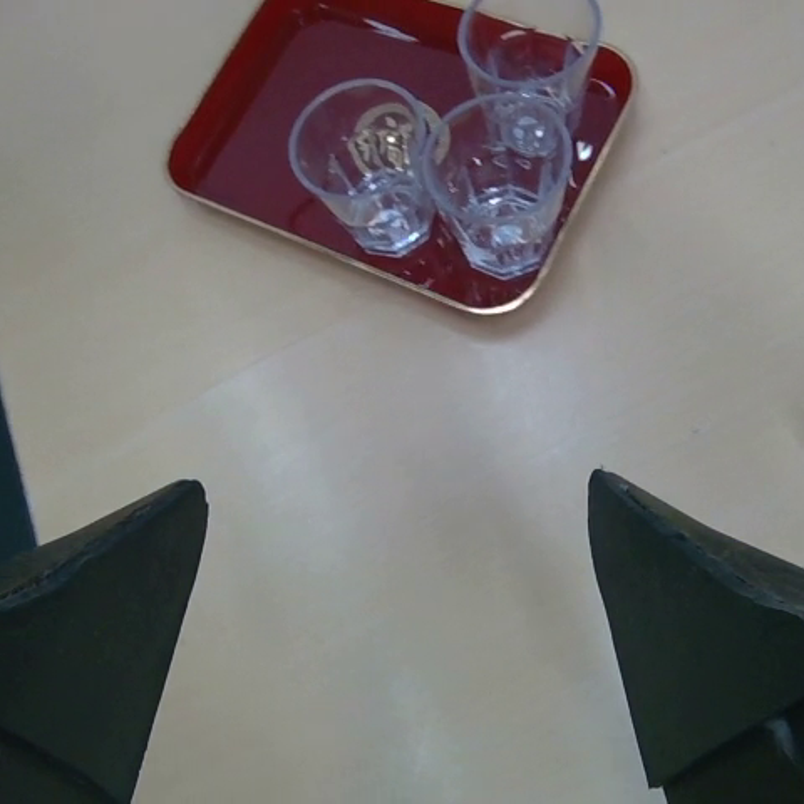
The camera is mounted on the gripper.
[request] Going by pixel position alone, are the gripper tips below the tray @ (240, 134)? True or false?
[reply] true
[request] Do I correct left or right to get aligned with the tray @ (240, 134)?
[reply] left
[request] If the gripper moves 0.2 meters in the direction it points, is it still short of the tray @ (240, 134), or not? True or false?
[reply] true
